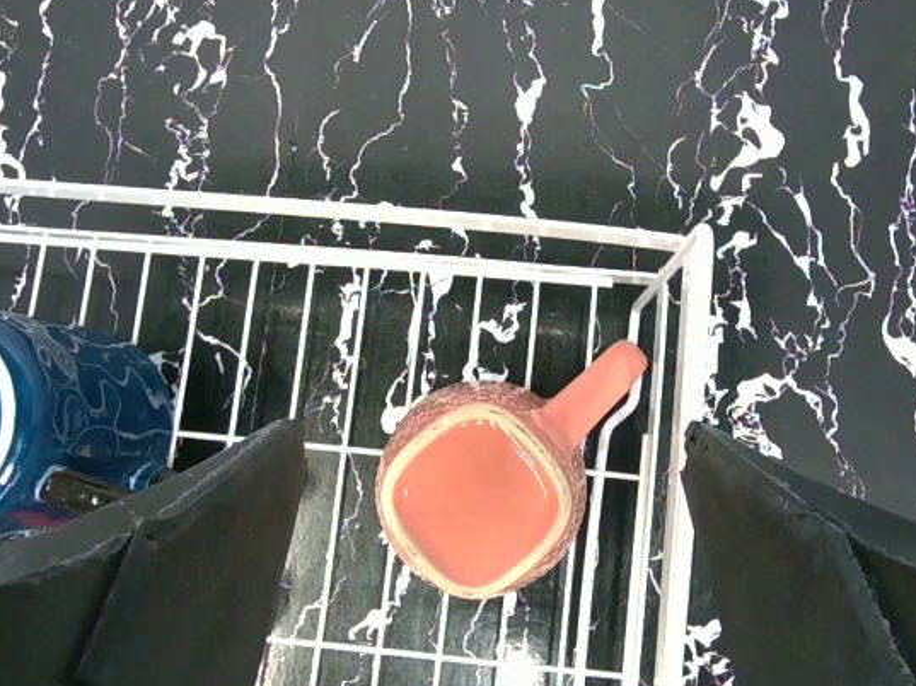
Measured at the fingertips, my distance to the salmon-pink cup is 43 mm.
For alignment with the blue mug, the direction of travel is left.
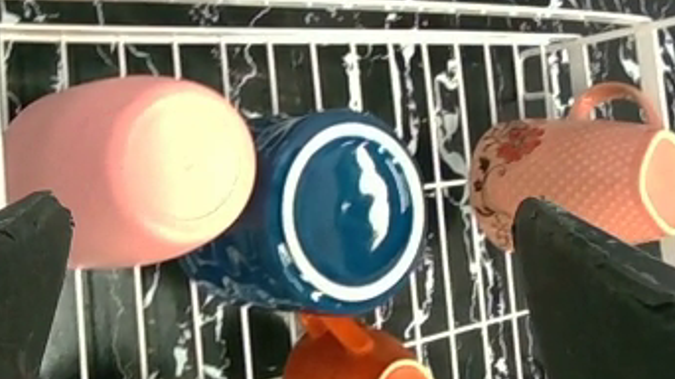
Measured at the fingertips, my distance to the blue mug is 153 mm.
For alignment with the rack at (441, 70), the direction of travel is right.
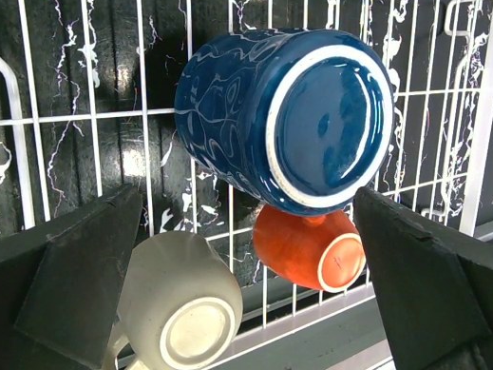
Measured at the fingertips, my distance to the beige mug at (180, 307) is 71 mm.
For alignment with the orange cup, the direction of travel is right.
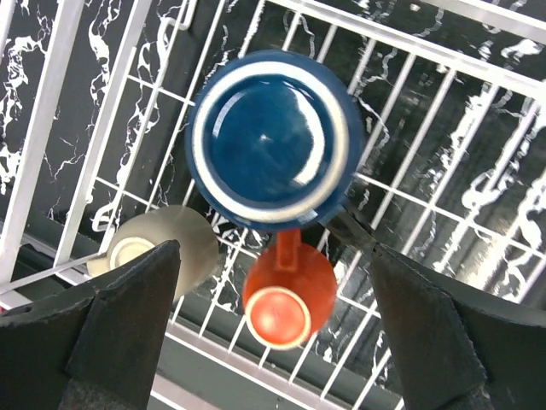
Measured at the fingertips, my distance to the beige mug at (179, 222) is 98 mm.
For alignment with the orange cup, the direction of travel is right.
